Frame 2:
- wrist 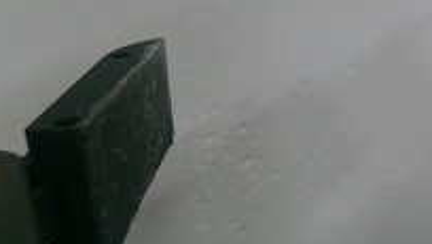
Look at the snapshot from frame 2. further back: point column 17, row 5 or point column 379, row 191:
point column 17, row 5
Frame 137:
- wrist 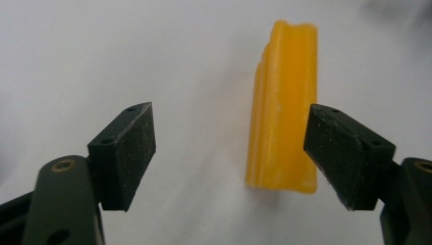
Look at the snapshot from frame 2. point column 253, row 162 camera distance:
12.8 cm
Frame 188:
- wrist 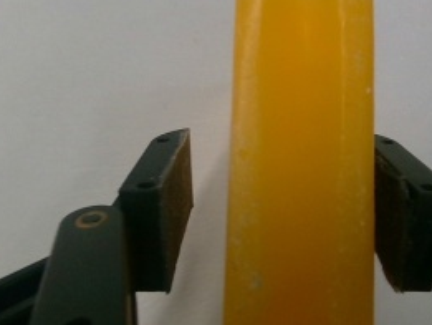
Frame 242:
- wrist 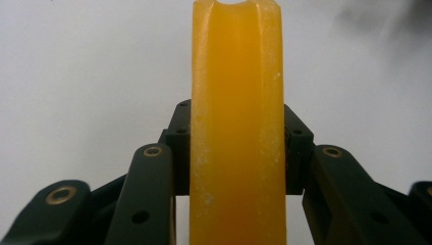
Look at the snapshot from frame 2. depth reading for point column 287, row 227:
12.2 cm
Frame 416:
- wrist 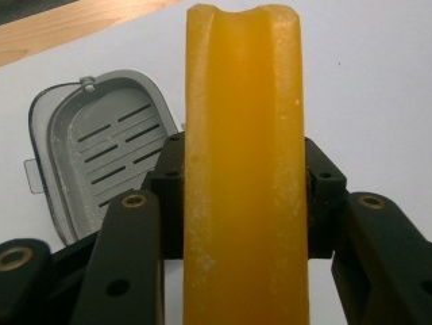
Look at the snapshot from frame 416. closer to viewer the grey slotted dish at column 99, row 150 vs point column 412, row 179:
the grey slotted dish at column 99, row 150
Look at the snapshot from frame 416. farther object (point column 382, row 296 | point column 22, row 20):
point column 22, row 20
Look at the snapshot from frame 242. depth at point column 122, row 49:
20.0 cm
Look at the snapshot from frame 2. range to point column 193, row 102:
13.4 cm
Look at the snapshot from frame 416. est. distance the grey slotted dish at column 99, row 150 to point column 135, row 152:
2.6 cm
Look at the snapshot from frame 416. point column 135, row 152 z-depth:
19.0 cm
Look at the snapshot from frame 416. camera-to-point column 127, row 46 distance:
26.0 cm
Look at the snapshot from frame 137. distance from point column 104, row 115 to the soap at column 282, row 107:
15.5 cm
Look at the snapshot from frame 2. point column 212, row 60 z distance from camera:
13.7 cm
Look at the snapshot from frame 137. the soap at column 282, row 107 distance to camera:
13.1 cm
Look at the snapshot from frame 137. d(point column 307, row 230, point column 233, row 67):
15.3 cm
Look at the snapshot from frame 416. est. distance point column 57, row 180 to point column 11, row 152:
7.1 cm
